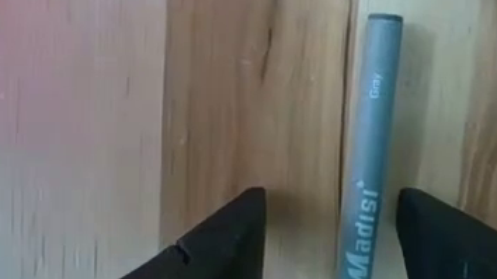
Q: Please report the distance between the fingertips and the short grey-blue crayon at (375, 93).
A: About 3.2 centimetres straight-line.
